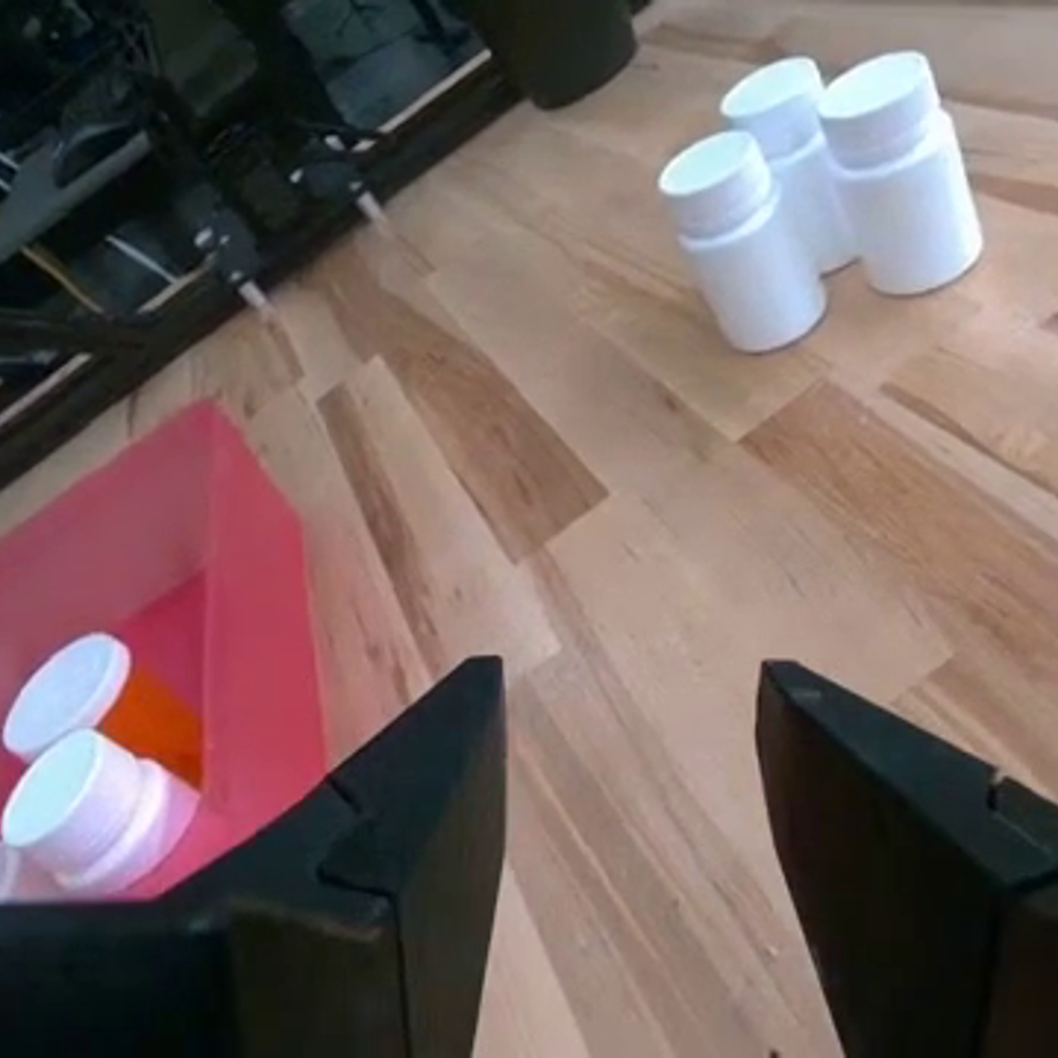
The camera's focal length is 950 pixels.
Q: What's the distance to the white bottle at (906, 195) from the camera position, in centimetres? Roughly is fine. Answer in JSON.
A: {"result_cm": 31}
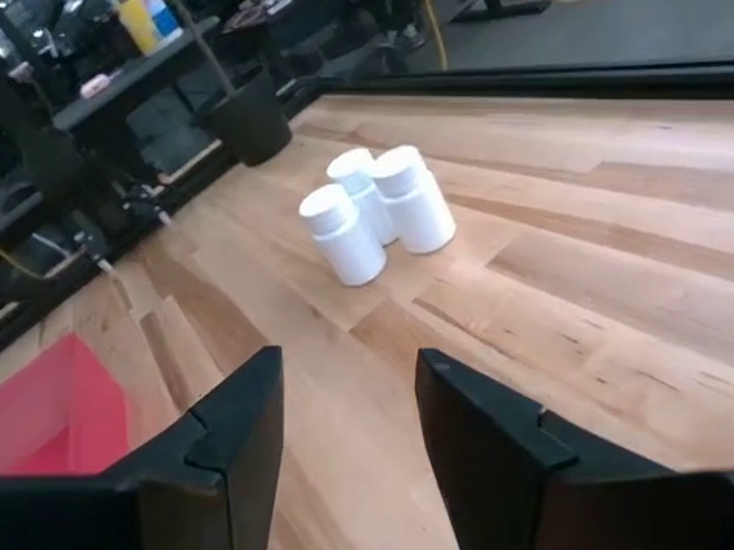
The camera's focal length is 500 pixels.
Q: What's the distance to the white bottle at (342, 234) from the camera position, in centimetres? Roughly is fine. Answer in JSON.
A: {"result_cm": 36}
